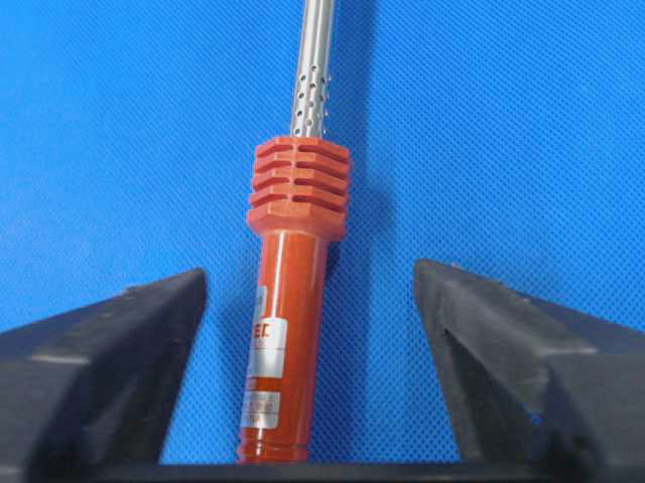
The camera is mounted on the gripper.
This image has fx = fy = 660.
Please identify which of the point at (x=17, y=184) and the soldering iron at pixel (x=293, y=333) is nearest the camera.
The soldering iron at pixel (x=293, y=333).
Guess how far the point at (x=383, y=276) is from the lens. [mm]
Approximately 159 millimetres.
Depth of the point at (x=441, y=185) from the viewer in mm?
Approximately 163 millimetres.
